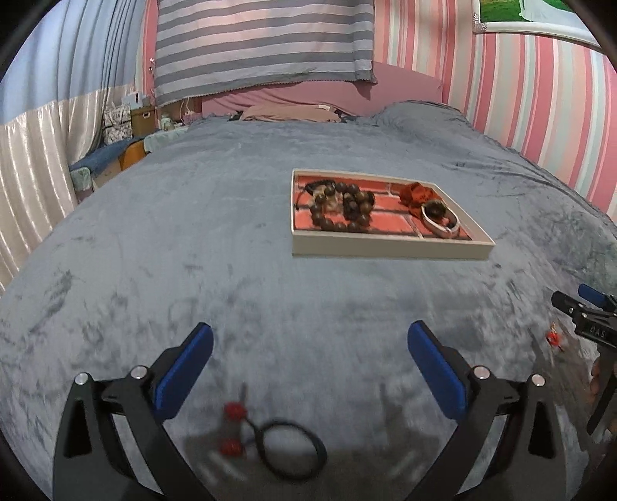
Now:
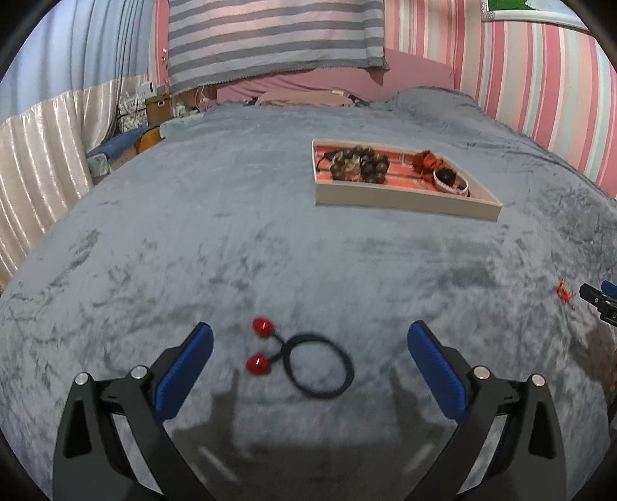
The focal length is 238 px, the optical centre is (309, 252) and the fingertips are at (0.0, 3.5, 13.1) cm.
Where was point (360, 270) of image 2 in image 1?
[338, 344]
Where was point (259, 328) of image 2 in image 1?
[231, 413]
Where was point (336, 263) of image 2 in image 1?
[311, 335]
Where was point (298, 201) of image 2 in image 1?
[274, 250]
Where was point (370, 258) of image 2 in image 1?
[349, 328]
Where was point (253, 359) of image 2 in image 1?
[226, 444]
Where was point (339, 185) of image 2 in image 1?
[317, 235]
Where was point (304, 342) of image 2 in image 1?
[277, 427]
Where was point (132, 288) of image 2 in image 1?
[106, 352]
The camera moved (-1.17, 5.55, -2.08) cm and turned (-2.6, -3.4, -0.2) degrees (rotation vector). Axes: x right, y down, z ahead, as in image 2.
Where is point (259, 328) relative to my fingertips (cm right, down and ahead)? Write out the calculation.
In image 1: (231, 413)
Lens distortion: too large to triangulate
Estimated depth: about 16.6 cm
Right of the camera: about -3.7 cm
Down from the camera: about 5.6 cm
Offset = (right, down, depth) - fingertips = (-3.7, 5.6, 16.6) - (0.0, 3.5, 13.1) = (-3.7, 2.1, 3.5) cm
If I closed now, would that point be between the fingertips? no
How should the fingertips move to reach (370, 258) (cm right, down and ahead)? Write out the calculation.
In image 1: (349, 328)
Lens distortion: small
Without the rotation = (349, 328) rotated by (2.6, 3.4, 0.2) degrees = (363, 317)
Disparity in y = 317 - 258 = 59 px
Pixels from centre = 317 - 252 = 65 px
Depth = (focal length * move down - pixels from centre * move ahead) / disparity = (238 * 5.55 - 65 * (-2.08)) / 59 = (1320.9 - (-135.2)) / 59 = 1456.1 / 59 = 24.7 cm
Right of the camera: about 6.5 cm
Down from the camera: about 0.7 cm
Offset = (right, down, depth) - fingertips = (6.5, 0.7, 24.7) - (0.0, 3.5, 13.1) = (6.5, -2.8, 11.6) cm
If I closed now, would that point be between the fingertips? no
